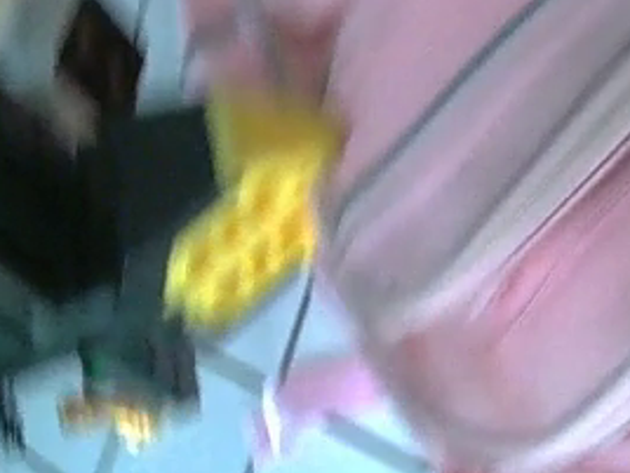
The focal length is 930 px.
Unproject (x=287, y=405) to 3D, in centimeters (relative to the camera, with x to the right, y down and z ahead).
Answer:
(-1.1, 7.6, 42.6)

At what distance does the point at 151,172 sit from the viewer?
0.262 metres

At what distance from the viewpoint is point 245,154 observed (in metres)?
0.251

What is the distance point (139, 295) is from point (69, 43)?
101 millimetres

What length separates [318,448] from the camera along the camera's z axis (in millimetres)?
411

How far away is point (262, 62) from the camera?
360mm

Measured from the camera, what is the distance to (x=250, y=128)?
258 millimetres

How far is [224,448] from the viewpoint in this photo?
0.450 metres

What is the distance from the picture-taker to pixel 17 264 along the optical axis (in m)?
0.253

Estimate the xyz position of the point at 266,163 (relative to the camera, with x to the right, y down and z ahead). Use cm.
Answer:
(-1.2, -1.9, 25.1)

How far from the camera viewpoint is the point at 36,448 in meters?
0.549

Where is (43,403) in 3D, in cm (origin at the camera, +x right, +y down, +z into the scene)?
(-15.2, 9.5, 55.4)

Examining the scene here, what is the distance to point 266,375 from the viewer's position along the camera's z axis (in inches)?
17.32
